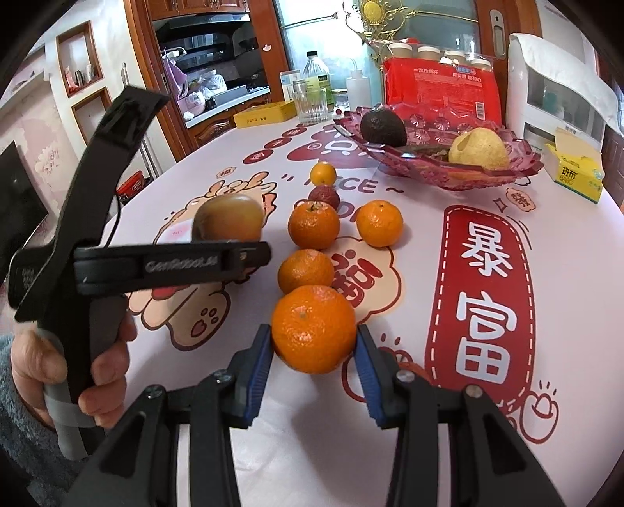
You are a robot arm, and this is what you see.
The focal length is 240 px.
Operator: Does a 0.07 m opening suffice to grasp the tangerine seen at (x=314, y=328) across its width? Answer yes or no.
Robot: yes
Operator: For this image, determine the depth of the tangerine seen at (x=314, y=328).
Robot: 0.100 m
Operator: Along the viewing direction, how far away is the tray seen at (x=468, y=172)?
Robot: 0.151 m
